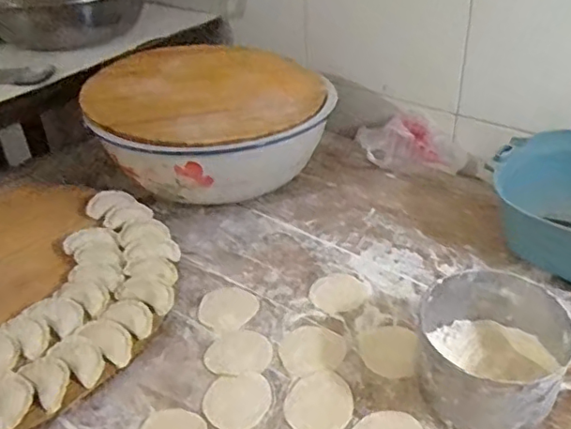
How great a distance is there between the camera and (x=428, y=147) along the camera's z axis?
40.61 inches

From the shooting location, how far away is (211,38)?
3.903 ft

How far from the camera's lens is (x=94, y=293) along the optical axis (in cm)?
67.7

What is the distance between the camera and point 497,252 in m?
0.765

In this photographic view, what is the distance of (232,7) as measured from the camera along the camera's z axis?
4.025 ft

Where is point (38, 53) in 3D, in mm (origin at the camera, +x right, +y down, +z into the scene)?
(-439, -288, 1062)

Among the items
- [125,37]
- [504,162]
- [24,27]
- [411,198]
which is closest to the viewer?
[504,162]

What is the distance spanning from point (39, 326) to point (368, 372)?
360mm

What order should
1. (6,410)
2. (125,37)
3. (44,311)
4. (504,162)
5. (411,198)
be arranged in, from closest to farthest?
(6,410) < (44,311) < (504,162) < (411,198) < (125,37)

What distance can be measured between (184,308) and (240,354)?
0.097 meters

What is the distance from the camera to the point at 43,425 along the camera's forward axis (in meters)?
0.565

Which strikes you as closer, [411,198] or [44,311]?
[44,311]

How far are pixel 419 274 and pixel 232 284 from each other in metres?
0.238

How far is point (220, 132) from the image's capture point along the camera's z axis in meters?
0.770

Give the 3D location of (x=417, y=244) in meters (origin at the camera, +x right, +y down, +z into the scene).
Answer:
(0.183, 0.041, 0.794)

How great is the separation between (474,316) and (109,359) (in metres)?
0.391

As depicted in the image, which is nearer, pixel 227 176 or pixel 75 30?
pixel 227 176

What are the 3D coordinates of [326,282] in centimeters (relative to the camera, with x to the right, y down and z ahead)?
(5.3, 8.5, 73.0)

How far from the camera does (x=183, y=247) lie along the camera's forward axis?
2.602 feet

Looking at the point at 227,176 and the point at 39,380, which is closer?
the point at 39,380

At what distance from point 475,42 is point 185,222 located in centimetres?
54.8

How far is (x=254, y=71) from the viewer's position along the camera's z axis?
978 mm

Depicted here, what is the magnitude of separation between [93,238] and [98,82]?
0.877 ft
